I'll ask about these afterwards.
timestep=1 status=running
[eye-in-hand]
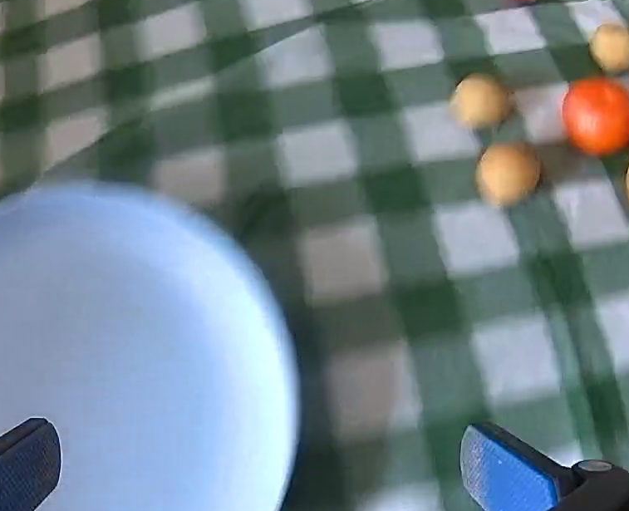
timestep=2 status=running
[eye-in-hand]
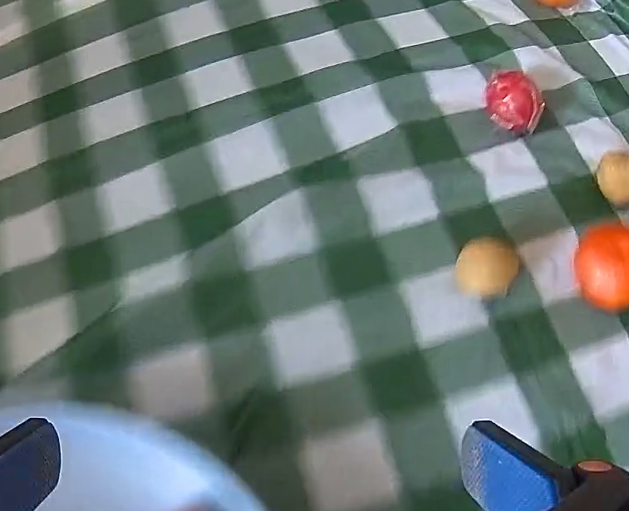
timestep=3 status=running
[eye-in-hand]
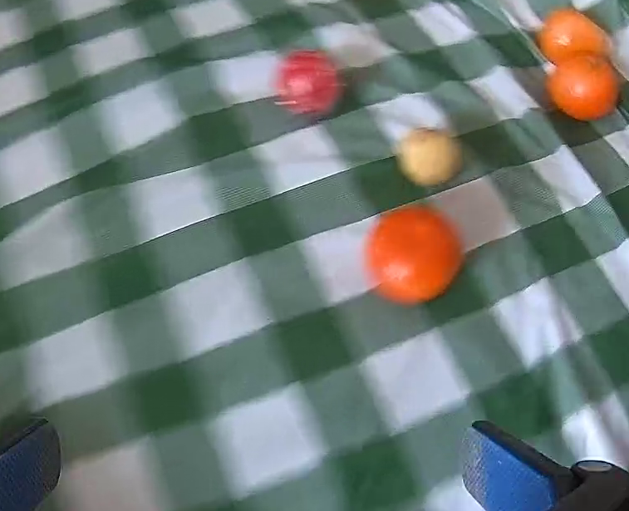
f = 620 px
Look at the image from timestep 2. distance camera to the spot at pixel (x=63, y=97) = 0.326 m
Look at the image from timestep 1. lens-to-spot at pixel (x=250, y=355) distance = 0.223 m
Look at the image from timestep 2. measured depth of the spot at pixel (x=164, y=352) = 0.247 m
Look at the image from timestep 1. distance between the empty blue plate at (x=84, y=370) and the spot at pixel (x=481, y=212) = 0.178 m
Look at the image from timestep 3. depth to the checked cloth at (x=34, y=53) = 0.301 m
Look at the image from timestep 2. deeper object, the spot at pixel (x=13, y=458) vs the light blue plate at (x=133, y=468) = the light blue plate at (x=133, y=468)
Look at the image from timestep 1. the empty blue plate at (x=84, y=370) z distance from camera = 0.232 m
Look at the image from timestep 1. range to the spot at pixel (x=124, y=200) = 0.242 m
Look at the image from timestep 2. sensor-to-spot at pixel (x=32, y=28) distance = 0.347 m
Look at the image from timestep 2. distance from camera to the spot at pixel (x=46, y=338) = 0.252 m
